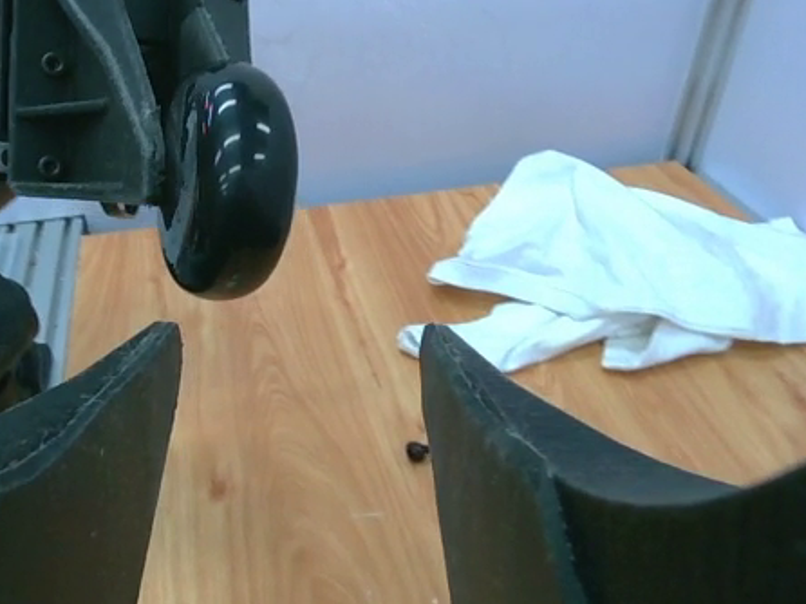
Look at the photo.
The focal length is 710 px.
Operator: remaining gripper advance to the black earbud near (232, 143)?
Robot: Around 0.6 in to go.
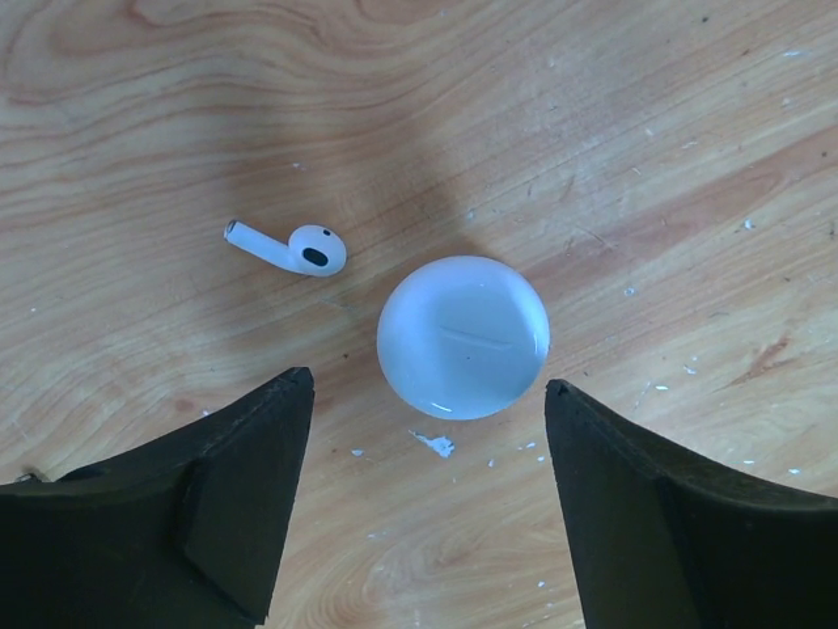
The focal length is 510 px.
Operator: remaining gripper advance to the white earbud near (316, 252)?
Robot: Around 0.6 in to go.
